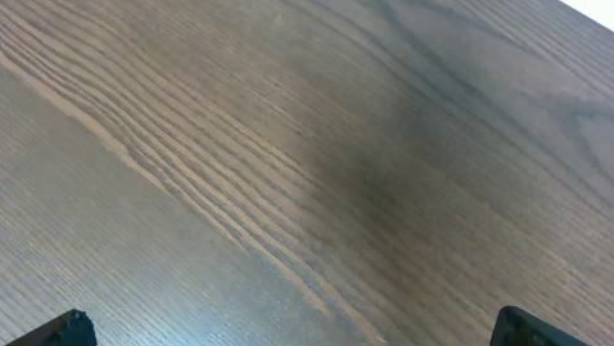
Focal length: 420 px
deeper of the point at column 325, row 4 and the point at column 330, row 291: The point at column 325, row 4
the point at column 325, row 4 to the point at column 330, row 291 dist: 248 mm
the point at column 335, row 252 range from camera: 315 mm
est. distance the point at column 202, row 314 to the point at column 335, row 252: 108 mm
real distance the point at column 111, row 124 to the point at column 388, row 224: 236 mm
